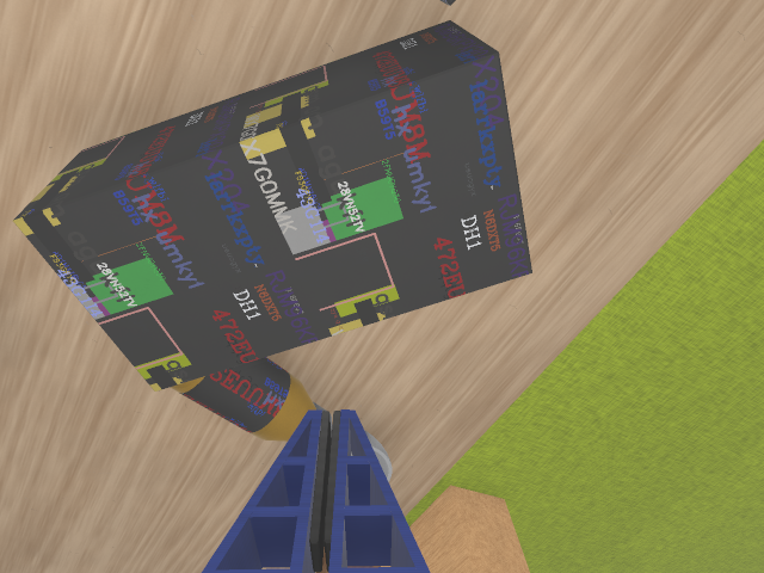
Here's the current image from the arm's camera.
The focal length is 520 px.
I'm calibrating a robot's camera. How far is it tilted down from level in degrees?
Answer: 54
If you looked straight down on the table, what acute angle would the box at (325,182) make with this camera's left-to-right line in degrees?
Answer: 17
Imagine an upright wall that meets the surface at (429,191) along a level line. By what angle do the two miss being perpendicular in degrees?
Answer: 0
